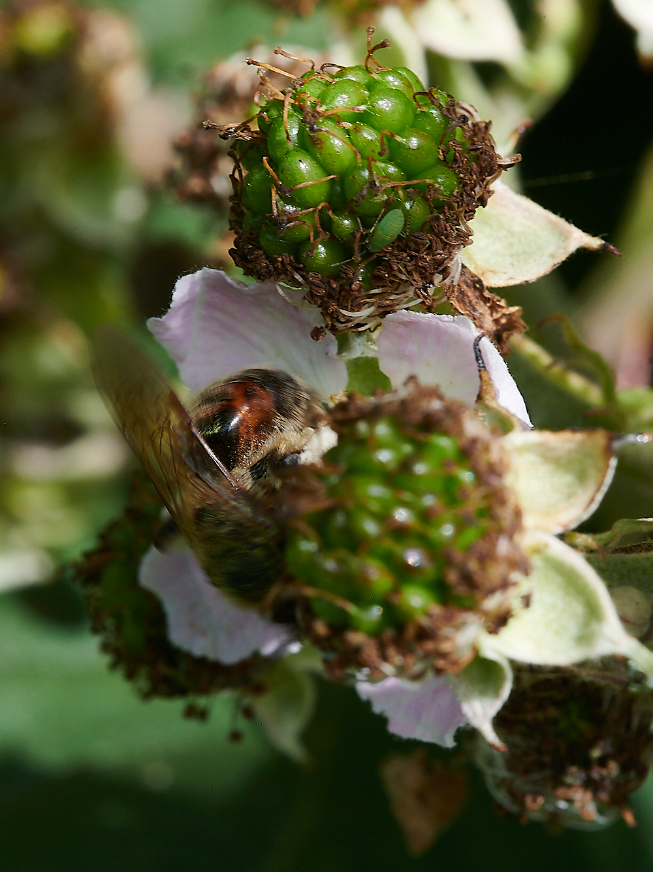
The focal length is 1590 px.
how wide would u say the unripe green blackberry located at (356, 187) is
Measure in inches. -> approximately 0.5 inches
